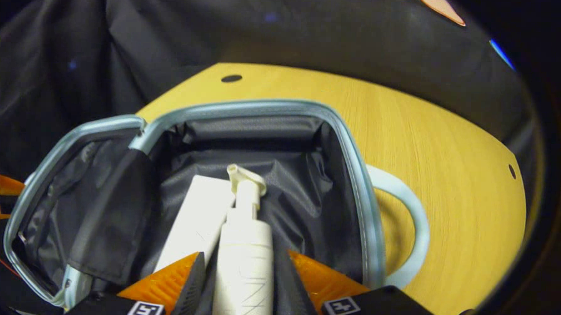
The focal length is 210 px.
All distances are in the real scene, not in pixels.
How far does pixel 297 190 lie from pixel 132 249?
0.636 feet

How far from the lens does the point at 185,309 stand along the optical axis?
0.060 meters

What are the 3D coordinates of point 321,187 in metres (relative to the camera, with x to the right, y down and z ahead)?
(0.047, 0.037, 0.222)

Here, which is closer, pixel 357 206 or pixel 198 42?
pixel 357 206

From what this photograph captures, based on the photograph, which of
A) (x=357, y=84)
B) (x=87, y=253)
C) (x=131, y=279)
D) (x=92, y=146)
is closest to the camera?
(x=87, y=253)

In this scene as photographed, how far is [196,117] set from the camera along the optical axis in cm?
24.3

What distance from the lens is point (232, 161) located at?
25.8 cm

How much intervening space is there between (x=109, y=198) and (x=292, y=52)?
56.7 cm

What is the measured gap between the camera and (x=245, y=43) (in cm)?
51.5

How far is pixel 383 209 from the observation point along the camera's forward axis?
8.84 inches

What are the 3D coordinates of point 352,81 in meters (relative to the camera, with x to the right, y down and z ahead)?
(0.209, -0.240, 0.500)

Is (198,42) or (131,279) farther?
(198,42)

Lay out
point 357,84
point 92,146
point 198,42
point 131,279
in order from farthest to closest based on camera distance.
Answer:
1. point 198,42
2. point 357,84
3. point 92,146
4. point 131,279

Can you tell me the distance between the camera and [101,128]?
235 millimetres

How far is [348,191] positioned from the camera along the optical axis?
0.546ft

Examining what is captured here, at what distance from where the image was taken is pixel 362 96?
437 mm

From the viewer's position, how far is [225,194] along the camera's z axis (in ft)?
0.701

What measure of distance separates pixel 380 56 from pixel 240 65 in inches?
17.55

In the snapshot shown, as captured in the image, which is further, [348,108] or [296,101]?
[348,108]

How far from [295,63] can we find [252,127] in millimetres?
403

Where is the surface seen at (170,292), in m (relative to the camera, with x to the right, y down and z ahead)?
(-0.051, 0.077, 0.067)

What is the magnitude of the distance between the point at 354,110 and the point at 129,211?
0.420 m

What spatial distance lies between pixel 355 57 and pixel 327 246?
50.7 centimetres
